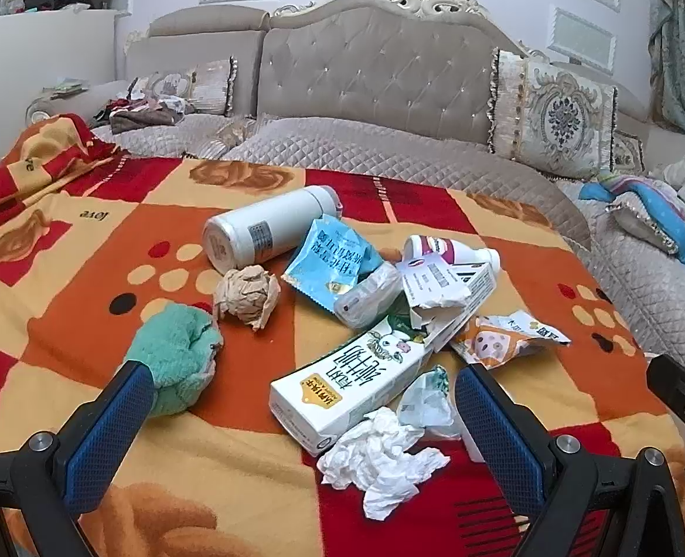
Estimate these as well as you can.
Does the surface at 553,112 lie beyond 100 cm of the camera?
Yes
Compute the depth of the surface at 600,355 in camera coordinates. Reply in plain English.
Around 32.3 cm.
Estimate, in the real 3D scene, the distance from the surface at 608,255 to the surface at 382,367. Reply in plain English.
About 123.5 cm apart.
Need depth of the surface at 382,367 from the camera. Reply in plain English.
It's roughly 24.3 cm from the lens.
Could you check which is nearer to the camera, the surface at 608,255 or the surface at 43,401? Reply in plain English.
That's the surface at 43,401.
Figure out whether the surface at 95,167 or the surface at 346,23 is nearer the camera. Reply in plain English.
Closer: the surface at 95,167
What's the 3D distance the surface at 43,401 to the surface at 553,112? Reply in plain English.
That's roughly 181.3 cm.
The surface at 346,23 and the surface at 95,167: distance? Reply in plain English.
My estimate is 137.4 cm.
